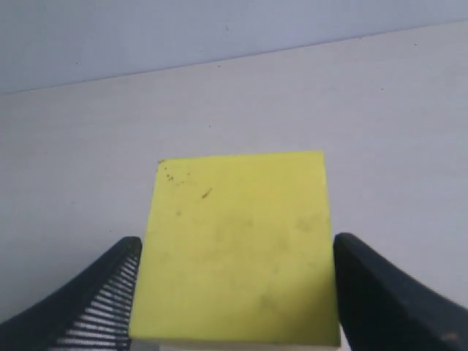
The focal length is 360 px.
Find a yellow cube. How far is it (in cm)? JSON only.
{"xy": [236, 267], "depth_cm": 10.6}
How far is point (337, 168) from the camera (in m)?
0.337
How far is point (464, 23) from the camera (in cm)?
40.1
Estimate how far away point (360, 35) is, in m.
0.439
